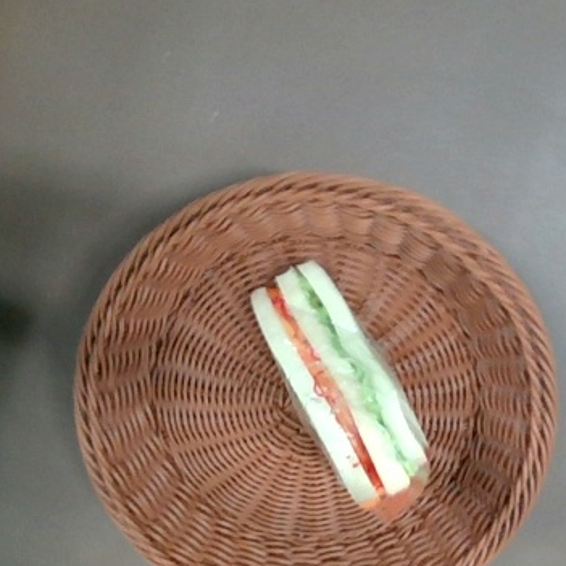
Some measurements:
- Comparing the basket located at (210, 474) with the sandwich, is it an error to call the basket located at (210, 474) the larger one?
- no
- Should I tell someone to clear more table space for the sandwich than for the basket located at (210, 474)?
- no
